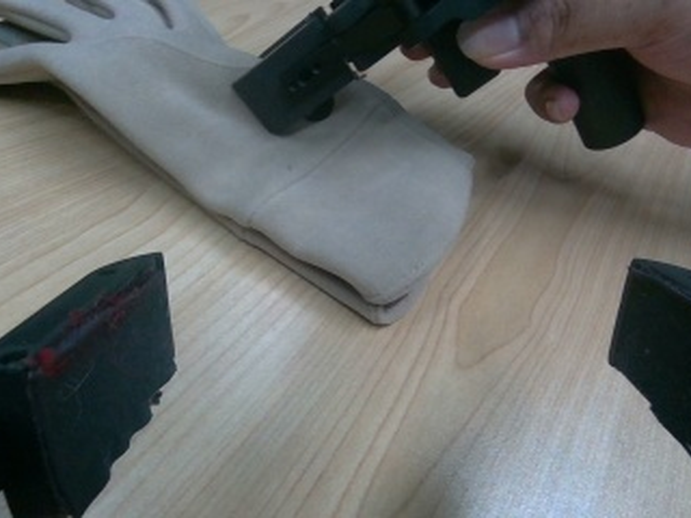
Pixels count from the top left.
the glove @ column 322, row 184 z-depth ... 16.7 centimetres.
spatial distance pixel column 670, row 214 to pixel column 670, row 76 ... 8.7 centimetres.
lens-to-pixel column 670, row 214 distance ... 21.9 centimetres.
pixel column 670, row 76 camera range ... 15.7 centimetres.
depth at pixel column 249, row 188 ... 16.6 centimetres.
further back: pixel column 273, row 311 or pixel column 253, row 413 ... Pixel column 273, row 311.
